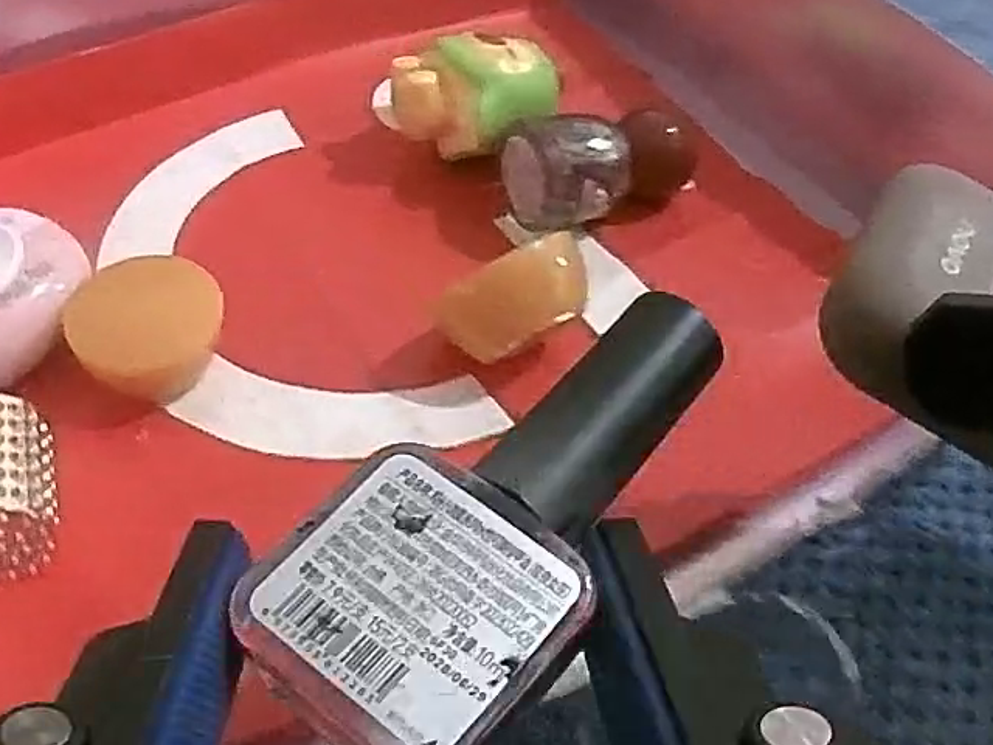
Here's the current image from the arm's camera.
Operator: Towing the nail polish bottle at pixel x=419, y=624 and the green-and-yellow toy away from the lens together, is the nail polish bottle at pixel x=419, y=624 the trailing one?
A: yes
B: no
Robot: A
Operator: Measured horizontally, which side edge of the photo is a longer distance from the grey-brown eye shadow case at pixel x=931, y=283: left or right?
A: left
B: right
Robot: A
Operator: If this image had been mistakenly mirrored left-to-right, on which side of the orange disc would the green-and-yellow toy appear, left or right?
A: right
B: left
Robot: B
Operator: To slide the dark red ball until it touches the nail polish bottle at pixel x=419, y=624, which way, right or left, must the dark red ball be pushed as seen in the image?
A: right
B: left
Robot: B
Operator: If this photo were printed on thin paper and viewed from the printed side, on which side would the dark red ball be: left or right?
A: right
B: left
Robot: A
Operator: If this photo were rotated 90 degrees counterclockwise, would the orange disc be below or above the orange half-shell?
A: above
B: below
Robot: B
